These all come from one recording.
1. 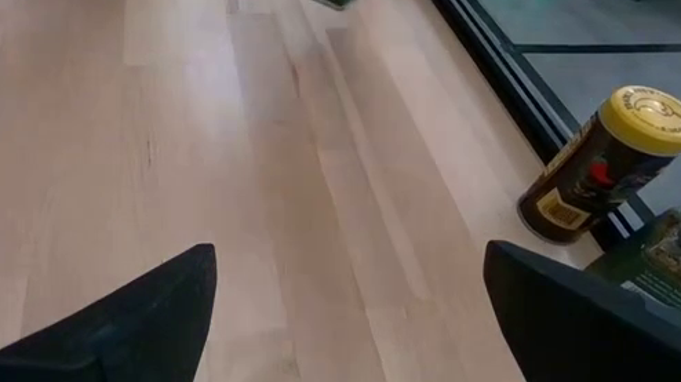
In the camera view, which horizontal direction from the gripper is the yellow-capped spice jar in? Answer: right
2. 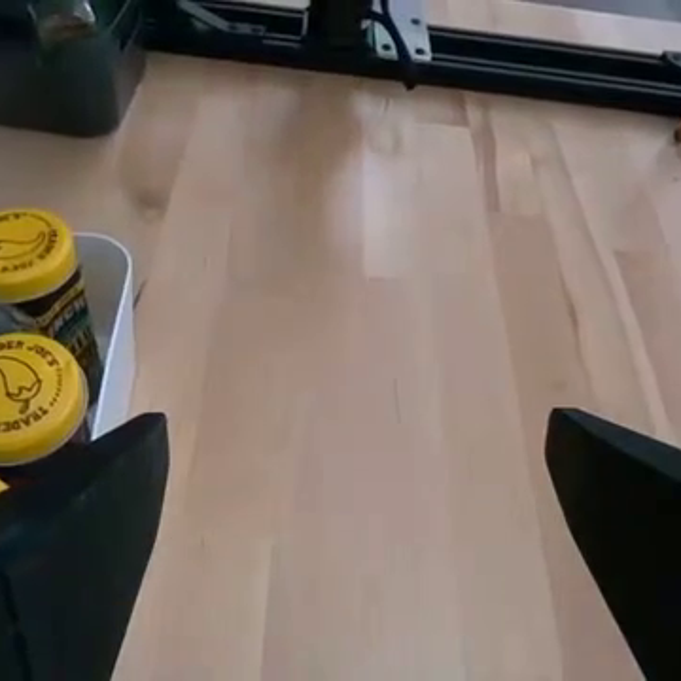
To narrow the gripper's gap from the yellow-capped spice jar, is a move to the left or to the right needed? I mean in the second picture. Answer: left
